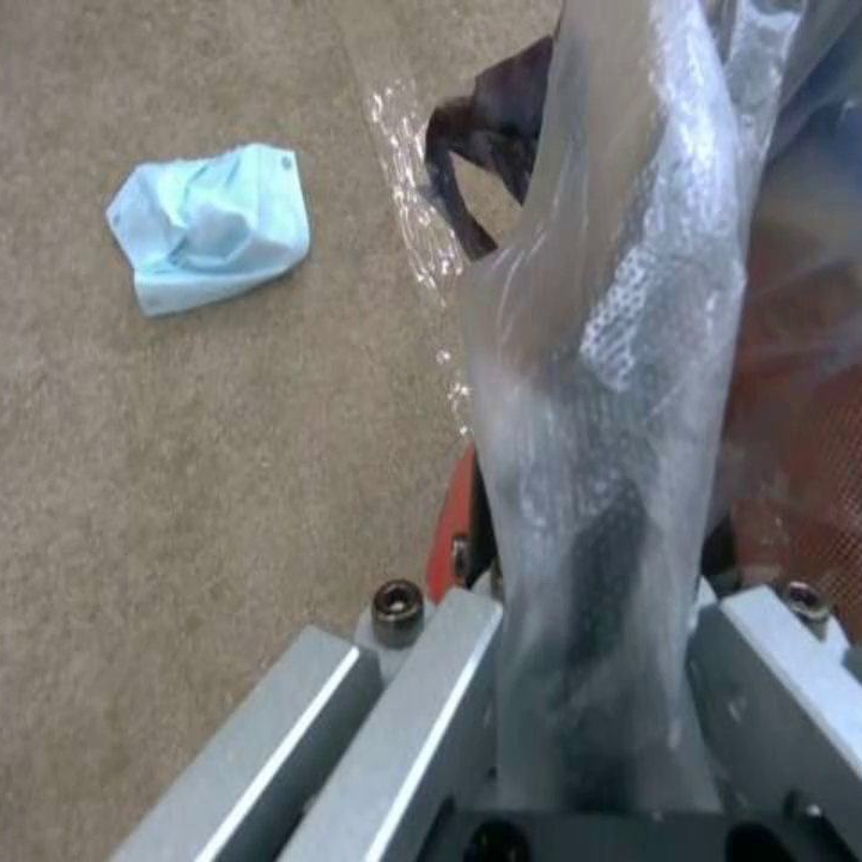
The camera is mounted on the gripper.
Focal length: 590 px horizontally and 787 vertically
Input: What's the physical length of the blue tissue in cm? Number only.
Output: 12.2
